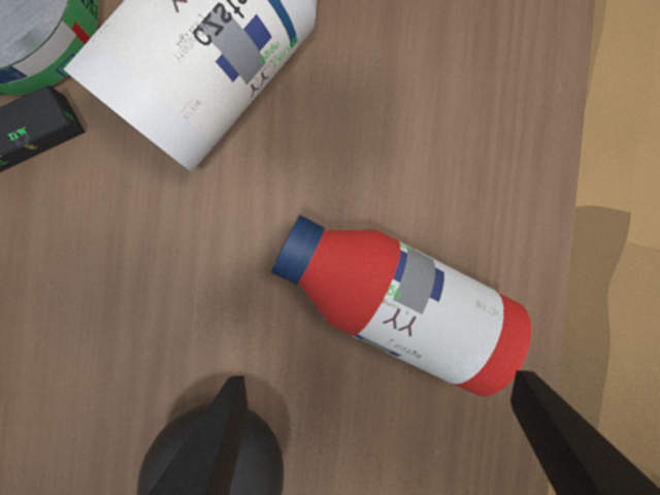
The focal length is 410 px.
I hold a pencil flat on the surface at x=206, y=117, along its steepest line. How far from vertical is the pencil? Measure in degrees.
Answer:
31 deg
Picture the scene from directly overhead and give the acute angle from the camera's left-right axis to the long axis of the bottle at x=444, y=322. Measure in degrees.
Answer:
27 deg
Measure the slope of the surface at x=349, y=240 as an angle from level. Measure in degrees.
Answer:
52 deg
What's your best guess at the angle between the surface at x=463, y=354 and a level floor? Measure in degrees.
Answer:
20 deg
